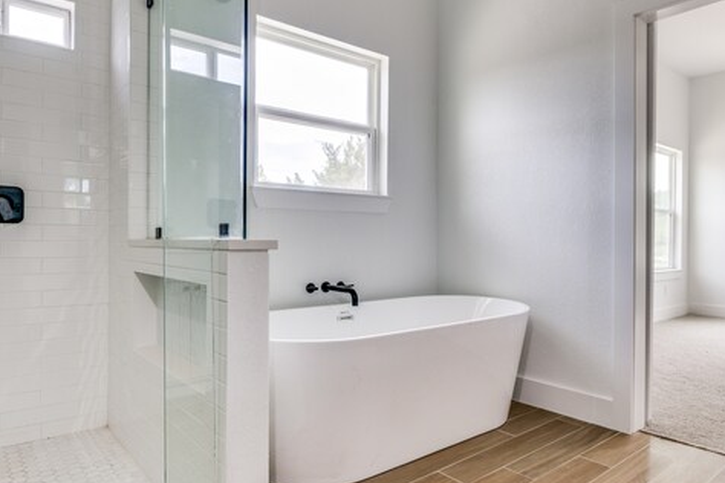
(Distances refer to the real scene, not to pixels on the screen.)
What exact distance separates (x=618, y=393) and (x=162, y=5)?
2.71 metres

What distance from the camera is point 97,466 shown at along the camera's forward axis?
2.16m

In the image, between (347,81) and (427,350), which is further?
(347,81)

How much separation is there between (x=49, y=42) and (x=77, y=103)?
31 cm

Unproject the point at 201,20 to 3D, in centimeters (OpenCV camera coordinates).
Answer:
(-55, -75, 171)

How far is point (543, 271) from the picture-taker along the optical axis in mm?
2824

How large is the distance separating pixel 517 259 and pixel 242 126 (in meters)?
1.96

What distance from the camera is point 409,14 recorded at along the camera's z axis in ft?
11.2

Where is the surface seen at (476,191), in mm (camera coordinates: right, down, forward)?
(776, -335, 3261)

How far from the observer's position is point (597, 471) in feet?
6.58

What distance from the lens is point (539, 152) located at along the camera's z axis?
2863 mm

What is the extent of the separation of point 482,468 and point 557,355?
0.96m

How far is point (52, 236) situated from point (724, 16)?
216 inches

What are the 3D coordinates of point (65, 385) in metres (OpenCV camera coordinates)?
(-1.51, 0.74, 2.55)

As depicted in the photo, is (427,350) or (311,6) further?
(311,6)

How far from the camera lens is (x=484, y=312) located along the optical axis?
2.99 meters

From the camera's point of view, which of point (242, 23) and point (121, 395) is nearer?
point (242, 23)

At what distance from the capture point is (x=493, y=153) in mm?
3150

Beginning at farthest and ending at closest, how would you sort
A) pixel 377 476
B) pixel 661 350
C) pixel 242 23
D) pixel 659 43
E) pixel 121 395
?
pixel 659 43 > pixel 661 350 > pixel 121 395 > pixel 377 476 > pixel 242 23

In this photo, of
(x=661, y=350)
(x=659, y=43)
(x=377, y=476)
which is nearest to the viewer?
(x=377, y=476)

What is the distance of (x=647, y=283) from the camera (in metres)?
2.46

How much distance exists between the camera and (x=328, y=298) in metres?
2.98

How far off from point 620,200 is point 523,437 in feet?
4.28
